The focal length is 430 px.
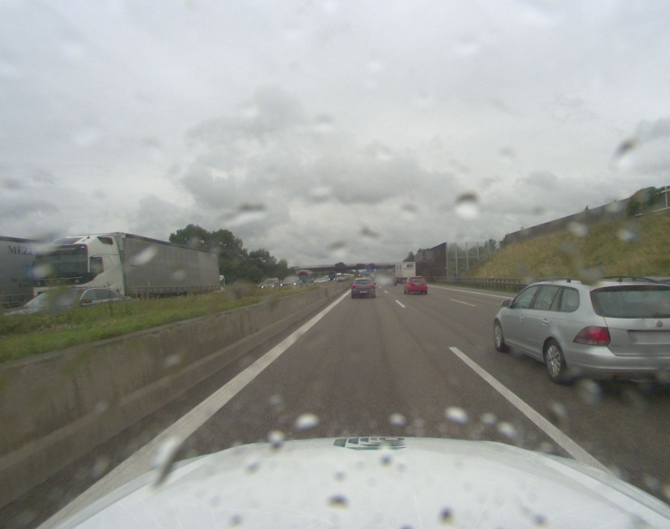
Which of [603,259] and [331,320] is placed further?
[603,259]

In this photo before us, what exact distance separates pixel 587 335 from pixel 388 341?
5.42 m

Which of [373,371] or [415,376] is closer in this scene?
[415,376]

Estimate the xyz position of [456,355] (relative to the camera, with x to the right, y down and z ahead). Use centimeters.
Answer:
(233, 172, 807)

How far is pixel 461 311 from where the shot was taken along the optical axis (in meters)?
17.6

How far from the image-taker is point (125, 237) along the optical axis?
2227 centimetres

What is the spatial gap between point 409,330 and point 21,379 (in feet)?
31.3

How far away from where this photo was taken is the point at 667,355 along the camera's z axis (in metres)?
3.91

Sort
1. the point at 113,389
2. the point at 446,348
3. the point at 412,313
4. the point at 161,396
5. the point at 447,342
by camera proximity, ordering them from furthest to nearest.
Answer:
the point at 412,313, the point at 447,342, the point at 446,348, the point at 161,396, the point at 113,389

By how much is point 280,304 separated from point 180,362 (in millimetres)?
7096

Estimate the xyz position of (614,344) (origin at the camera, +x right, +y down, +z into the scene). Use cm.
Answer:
(299, 84, 439)

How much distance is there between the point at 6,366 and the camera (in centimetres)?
339

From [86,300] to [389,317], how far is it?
32.7 feet

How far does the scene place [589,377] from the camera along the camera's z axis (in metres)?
4.84

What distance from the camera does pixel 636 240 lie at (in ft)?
103

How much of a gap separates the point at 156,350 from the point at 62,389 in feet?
5.54

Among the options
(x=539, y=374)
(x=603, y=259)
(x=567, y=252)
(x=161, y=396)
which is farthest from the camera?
(x=567, y=252)

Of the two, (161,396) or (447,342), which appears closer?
(161,396)

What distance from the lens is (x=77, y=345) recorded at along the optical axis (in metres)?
4.35

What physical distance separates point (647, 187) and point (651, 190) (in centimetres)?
90

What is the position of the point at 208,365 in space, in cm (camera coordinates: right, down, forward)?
(-194, 155, 686)

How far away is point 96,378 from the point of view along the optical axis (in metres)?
4.33

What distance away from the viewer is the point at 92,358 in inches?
170
